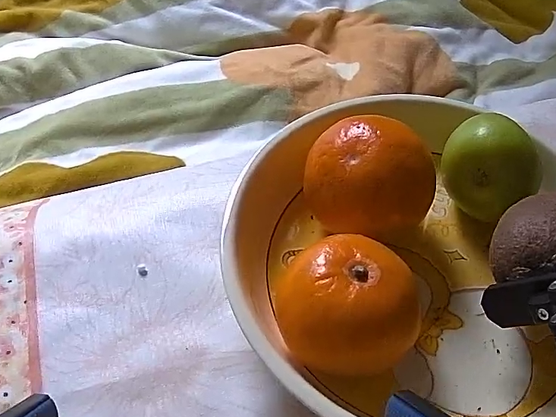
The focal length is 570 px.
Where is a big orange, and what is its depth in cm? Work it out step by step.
Pixel: (345, 302)
Opposite edges: (275, 316), (417, 295)
Span in pixels = √((417 - 275)² + (316 - 295)²) = 144 px
True span ≈ 5.5 cm
Depth = focal length · true span / span in pixels = 570 · 5.5 / 144 = 21.8 cm
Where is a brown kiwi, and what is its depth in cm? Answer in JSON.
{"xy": [543, 233], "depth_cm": 19.7}
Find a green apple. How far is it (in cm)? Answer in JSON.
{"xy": [488, 161], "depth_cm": 23.9}
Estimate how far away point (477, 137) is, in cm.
24.1
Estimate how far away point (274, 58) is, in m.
0.638
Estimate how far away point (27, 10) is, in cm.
74.8
